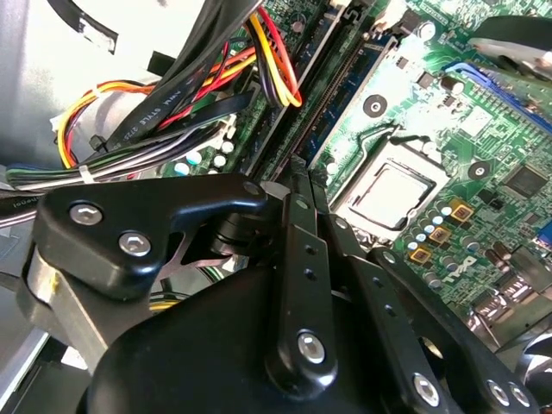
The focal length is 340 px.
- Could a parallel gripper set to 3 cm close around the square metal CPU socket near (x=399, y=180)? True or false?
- false
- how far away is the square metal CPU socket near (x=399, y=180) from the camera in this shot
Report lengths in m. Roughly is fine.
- 0.19 m
